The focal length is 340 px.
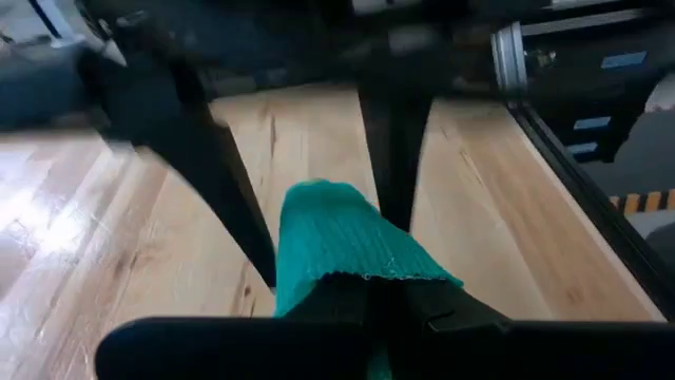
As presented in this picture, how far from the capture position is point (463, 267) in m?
0.216

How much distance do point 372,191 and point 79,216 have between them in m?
0.252

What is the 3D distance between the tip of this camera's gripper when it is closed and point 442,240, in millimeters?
137

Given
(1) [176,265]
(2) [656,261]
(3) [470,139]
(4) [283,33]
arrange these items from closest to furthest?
(4) [283,33], (2) [656,261], (1) [176,265], (3) [470,139]

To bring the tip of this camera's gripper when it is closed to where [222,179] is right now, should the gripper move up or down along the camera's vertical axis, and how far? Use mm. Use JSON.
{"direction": "up", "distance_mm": 24}

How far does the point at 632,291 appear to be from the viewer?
0.193 m

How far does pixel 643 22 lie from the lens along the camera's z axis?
361mm

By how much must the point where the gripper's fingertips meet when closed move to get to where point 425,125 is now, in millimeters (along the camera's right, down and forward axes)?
(22, -44, 19)

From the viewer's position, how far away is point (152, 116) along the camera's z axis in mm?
109

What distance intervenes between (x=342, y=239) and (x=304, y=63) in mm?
59

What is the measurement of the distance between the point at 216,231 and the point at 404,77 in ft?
0.651

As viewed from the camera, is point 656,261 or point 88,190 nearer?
point 656,261

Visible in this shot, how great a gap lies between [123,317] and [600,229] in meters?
0.316

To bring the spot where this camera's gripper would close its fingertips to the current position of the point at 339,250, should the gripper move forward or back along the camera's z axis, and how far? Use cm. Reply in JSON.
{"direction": "back", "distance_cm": 2.2}

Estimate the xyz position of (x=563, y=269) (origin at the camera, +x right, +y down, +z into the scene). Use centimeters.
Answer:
(13.7, 4.7, 20.7)

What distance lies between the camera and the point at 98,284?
0.240 metres

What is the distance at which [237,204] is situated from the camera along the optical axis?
12.5 centimetres

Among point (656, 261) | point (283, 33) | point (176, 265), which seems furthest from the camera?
point (176, 265)

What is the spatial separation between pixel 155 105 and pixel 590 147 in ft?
1.797

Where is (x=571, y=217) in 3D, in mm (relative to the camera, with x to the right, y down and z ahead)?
(158, 17, 232)

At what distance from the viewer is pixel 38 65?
3.85 inches

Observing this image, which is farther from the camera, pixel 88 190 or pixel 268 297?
pixel 88 190

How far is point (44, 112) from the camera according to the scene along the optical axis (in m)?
0.098

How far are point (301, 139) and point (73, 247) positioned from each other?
0.207 meters

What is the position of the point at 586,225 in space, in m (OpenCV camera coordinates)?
(0.165, 0.022, 0.225)

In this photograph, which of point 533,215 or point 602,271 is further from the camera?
point 533,215

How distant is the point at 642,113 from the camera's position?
0.438m
